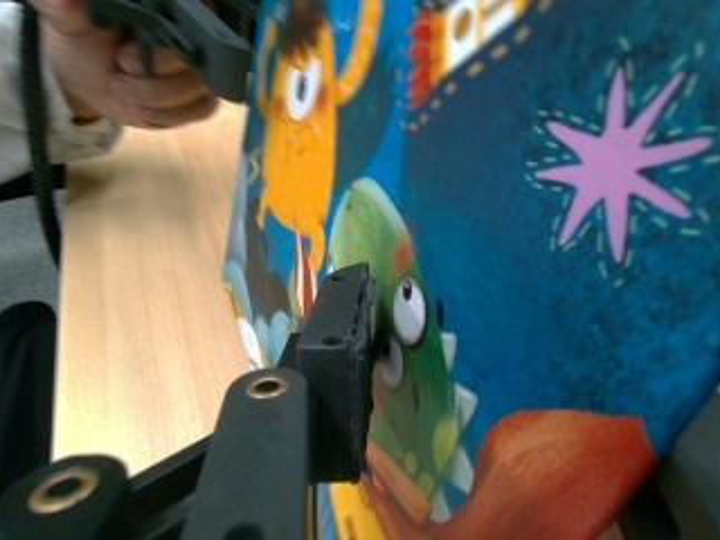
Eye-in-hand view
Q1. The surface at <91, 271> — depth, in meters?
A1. About 0.295m.

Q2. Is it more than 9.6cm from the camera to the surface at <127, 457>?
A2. Yes.

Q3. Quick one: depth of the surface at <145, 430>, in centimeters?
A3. About 21.0cm.

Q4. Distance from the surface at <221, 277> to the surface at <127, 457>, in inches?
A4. About 4.2in.

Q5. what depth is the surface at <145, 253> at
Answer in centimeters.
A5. About 30.4cm.

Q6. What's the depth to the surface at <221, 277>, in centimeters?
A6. About 27.9cm.

